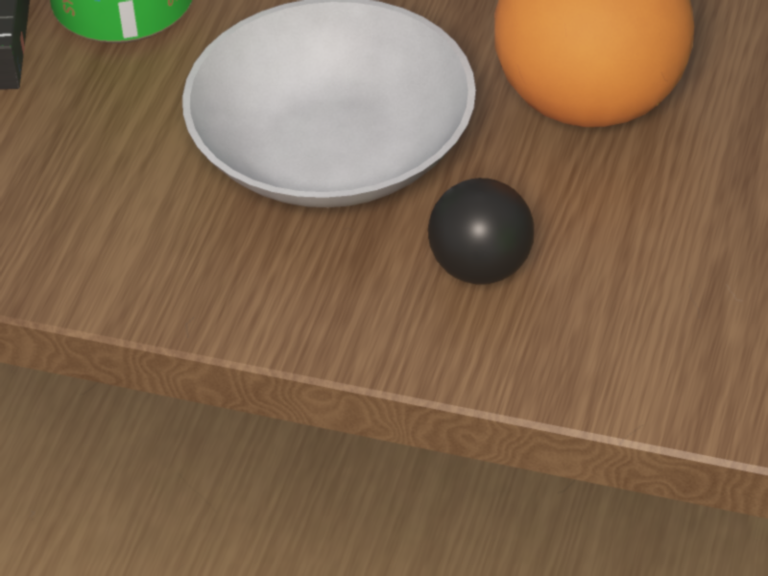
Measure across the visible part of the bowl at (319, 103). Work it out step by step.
True size ≈ 12.1 cm
Edges: (183, 103), (473, 103)
Size in pixels = 473 − 183 = 290 px
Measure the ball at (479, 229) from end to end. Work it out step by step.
True size ≈ 4.2 cm
Edges: (443, 193), (518, 268)
Size in pixels = √((518 − 443)² + (268 − 193)²) = 106 px
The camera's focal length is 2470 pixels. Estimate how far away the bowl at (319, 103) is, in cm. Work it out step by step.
Distance = focal length × true size / size in pixels = 2470 × 12.1 / 290 = 103.1 cm
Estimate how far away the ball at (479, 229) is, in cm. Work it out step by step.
Distance = focal length × true size / size in pixels = 2470 × 4.2 / 106 = 97.9 cm
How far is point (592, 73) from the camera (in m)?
1.009
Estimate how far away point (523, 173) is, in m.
1.042
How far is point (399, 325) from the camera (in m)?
0.986
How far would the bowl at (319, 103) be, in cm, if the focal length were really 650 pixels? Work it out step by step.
Distance = focal length × true size / size in pixels = 650 × 12.1 / 290 = 27.1 cm
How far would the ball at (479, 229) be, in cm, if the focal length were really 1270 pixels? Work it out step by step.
Distance = focal length × true size / size in pixels = 1270 × 4.2 / 106 = 50.3 cm
